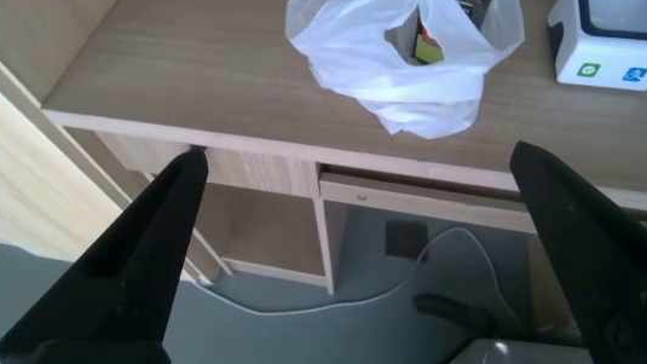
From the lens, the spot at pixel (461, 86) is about 36.0 centimetres away.
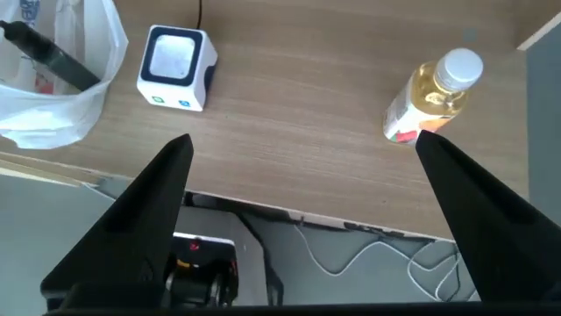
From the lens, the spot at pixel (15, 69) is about 47.6 centimetres away.
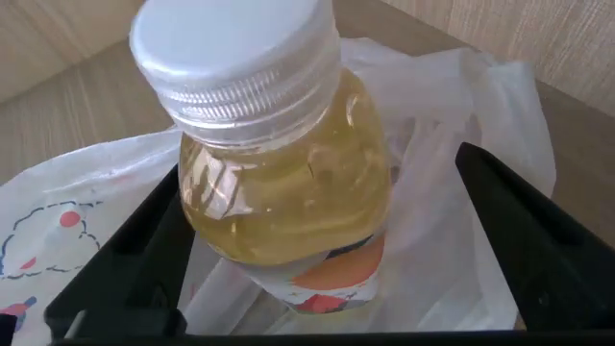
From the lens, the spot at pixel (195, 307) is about 18.0 centimetres away.
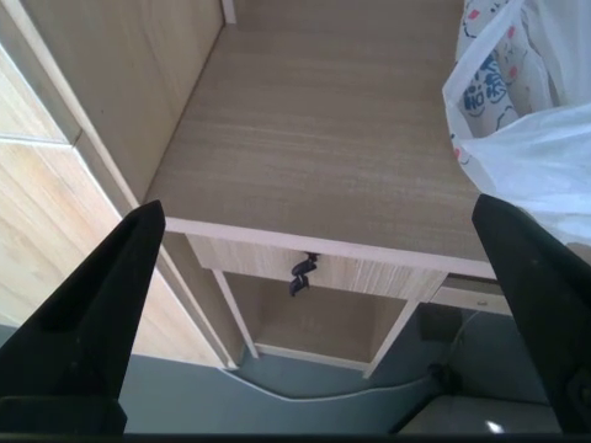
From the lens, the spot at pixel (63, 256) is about 47.6 centimetres away.
